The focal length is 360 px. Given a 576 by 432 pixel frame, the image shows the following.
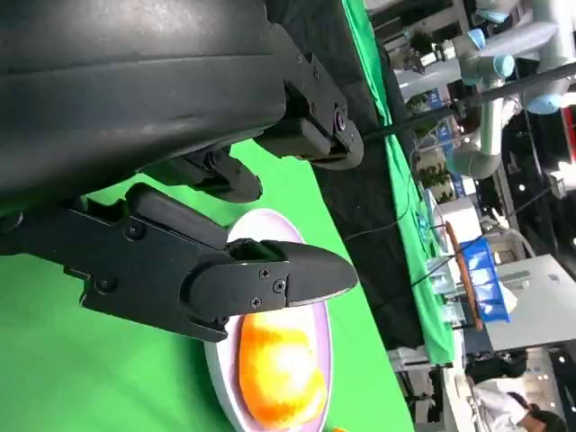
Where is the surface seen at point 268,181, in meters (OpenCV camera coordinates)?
(-0.027, -0.040, 0.396)

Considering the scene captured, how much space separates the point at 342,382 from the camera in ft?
1.406

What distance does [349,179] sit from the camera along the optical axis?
90.1cm

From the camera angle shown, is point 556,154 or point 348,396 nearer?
point 348,396

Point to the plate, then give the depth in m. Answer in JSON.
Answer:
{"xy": [323, 334], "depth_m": 0.368}

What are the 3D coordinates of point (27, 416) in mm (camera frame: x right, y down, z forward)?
(-102, 77, 135)

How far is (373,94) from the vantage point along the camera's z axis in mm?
836

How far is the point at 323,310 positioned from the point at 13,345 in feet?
0.931

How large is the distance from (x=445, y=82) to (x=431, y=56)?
0.510 ft

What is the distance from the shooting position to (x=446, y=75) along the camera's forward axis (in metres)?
1.416

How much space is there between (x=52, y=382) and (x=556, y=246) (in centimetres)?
608.6

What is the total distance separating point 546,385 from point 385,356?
469.3cm

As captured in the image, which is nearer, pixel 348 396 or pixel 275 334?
pixel 275 334

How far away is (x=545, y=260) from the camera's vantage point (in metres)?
1.481

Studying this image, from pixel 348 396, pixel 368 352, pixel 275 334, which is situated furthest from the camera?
pixel 368 352

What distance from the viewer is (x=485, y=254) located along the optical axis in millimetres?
969

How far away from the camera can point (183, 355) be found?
21.5 centimetres

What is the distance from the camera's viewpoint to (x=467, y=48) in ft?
4.268
